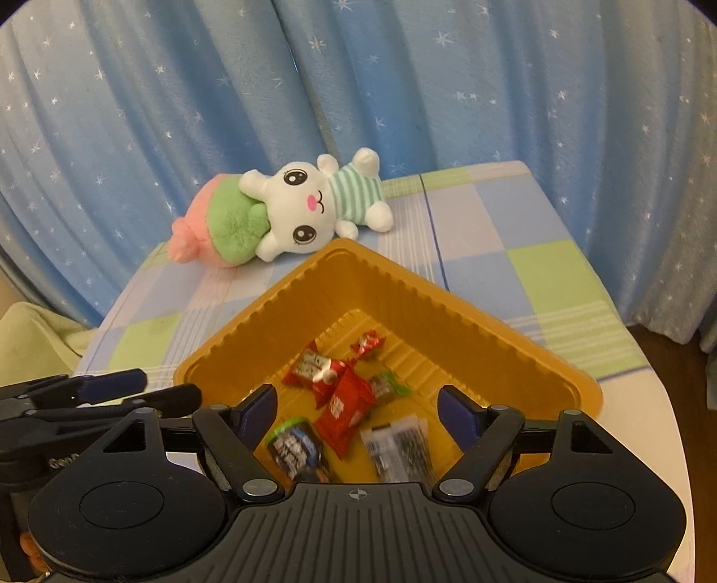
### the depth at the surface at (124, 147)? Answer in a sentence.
In this image, the depth of the surface at (124, 147) is roughly 544 millimetres.

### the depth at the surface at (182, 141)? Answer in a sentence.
In this image, the depth of the surface at (182, 141) is roughly 560 millimetres.

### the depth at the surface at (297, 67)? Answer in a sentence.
In this image, the depth of the surface at (297, 67) is roughly 446 millimetres.

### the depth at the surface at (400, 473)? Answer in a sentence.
In this image, the depth of the surface at (400, 473) is roughly 203 millimetres.

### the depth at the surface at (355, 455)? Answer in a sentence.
In this image, the depth of the surface at (355, 455) is roughly 243 millimetres.

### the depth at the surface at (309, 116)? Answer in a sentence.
In this image, the depth of the surface at (309, 116) is roughly 503 millimetres.

